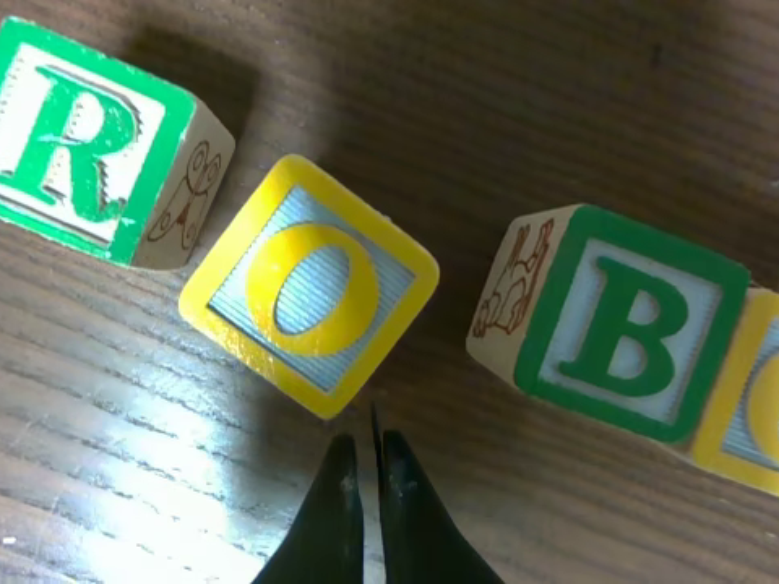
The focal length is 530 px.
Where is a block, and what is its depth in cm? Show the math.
Location: (90, 153)
Edges: (52, 240), (126, 65)
Size in the image = √((126 - 52)² + (240 - 65)²) = 190 px
Actual size ≈ 2.7 cm
Depth = focal length × actual size / size in the image = 530 × 2.7 / 190 = 7.5 cm
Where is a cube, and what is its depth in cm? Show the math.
Location: (606, 318)
Edges: (571, 407), (640, 224)
Size in the image = √((640 - 571)² + (407 - 224)²) = 196 px
Actual size ≈ 3.0 cm
Depth = focal length × actual size / size in the image = 530 × 3.0 / 196 = 8.1 cm
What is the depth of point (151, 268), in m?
0.087
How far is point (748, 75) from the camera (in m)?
0.108
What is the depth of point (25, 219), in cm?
7.6
